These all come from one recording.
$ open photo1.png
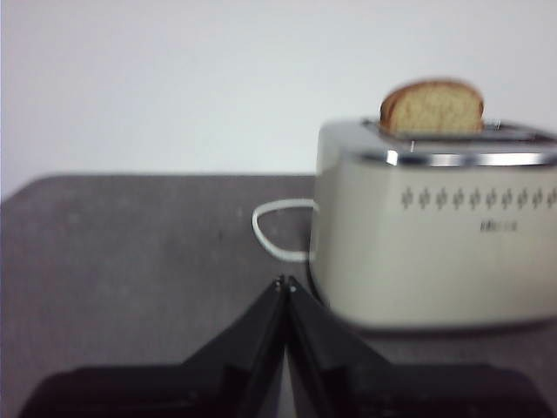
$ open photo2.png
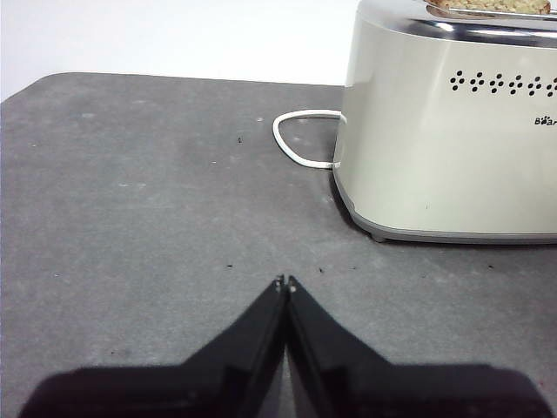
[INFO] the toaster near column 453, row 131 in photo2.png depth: 29 cm
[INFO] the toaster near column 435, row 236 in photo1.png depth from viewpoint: 32 cm
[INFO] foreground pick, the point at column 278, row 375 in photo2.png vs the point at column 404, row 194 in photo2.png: The point at column 278, row 375 in photo2.png
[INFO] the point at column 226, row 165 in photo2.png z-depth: 46 cm
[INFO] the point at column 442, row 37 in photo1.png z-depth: 74 cm
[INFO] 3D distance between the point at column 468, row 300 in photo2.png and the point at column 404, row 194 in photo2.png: 9 cm
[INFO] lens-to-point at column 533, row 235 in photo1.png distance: 33 cm
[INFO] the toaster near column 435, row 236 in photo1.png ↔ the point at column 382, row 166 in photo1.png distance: 8 cm
